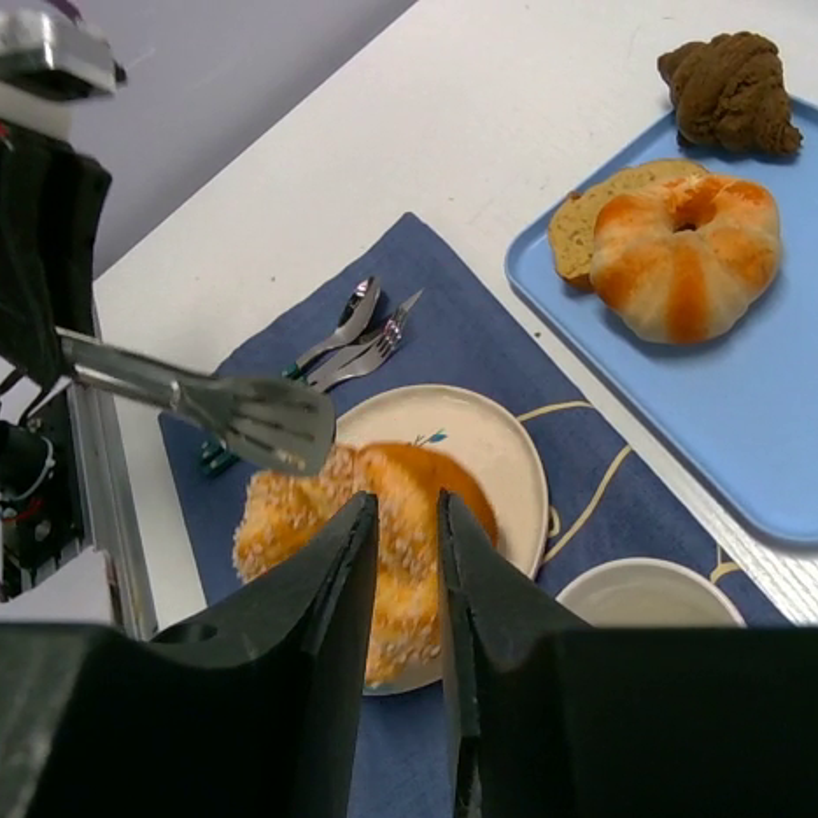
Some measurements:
**Along the approach axis only, how far from the fingertips to the dark brown pastry at column 729, row 97?**
Still 36.4 cm.

**How far to the left or right of where the gripper is pointing is the dark brown pastry at column 729, row 97?**
Roughly 19.3 cm right.

